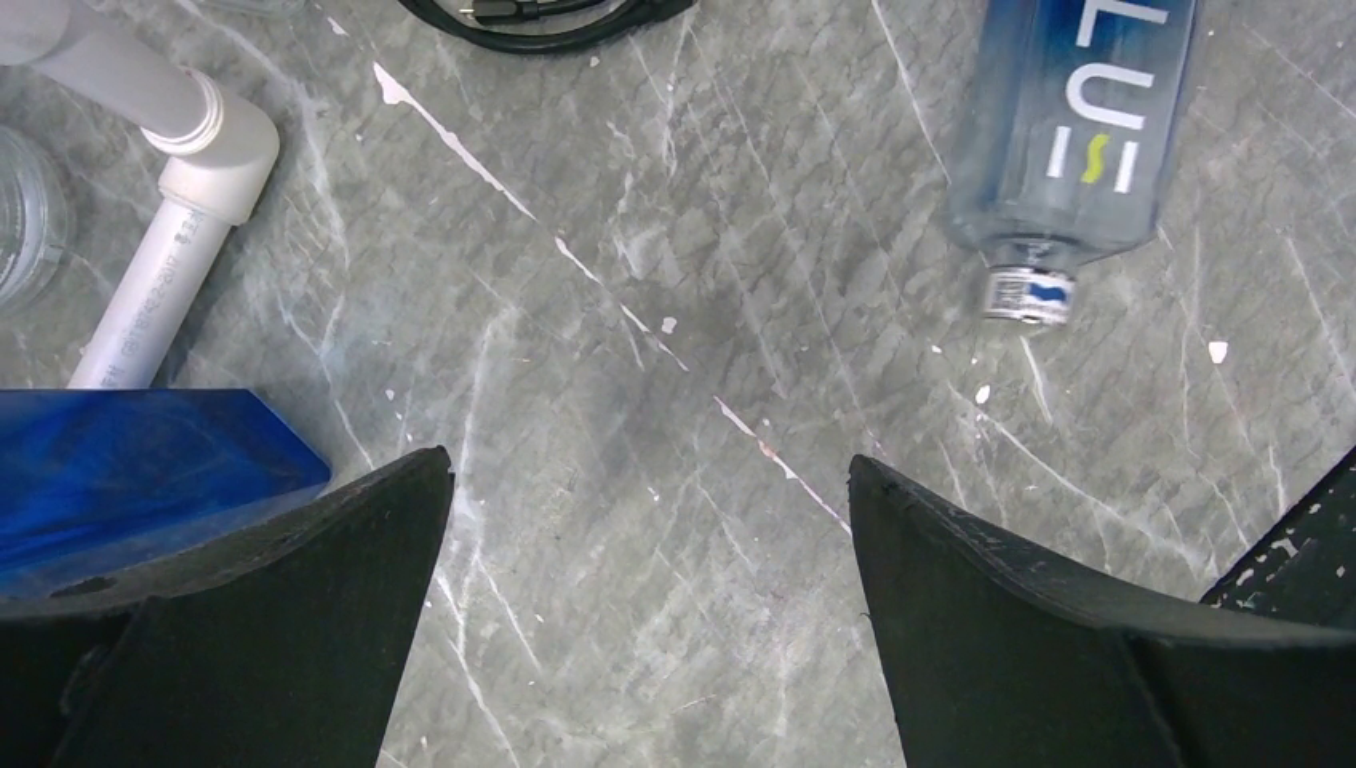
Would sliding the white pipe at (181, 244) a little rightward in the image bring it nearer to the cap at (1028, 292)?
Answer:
yes
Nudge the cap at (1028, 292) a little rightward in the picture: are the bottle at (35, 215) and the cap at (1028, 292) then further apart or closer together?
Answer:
further apart
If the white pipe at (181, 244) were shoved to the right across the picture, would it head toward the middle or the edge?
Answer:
the middle
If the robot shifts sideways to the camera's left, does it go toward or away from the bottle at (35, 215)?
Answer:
toward
